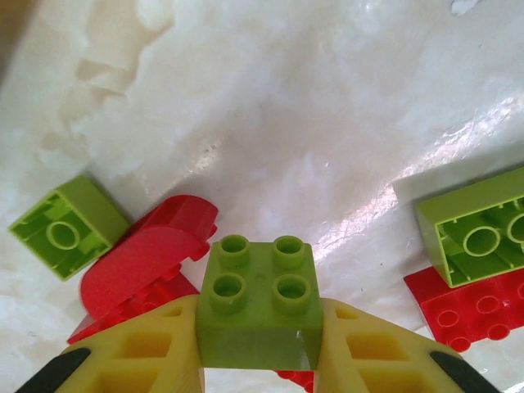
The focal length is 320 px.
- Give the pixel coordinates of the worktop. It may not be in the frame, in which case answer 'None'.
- (311, 139)
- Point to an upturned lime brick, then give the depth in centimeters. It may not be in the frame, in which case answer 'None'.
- (70, 225), 13.0 cm
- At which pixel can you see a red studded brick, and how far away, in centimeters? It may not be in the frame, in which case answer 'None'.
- (471, 309), 13.8 cm
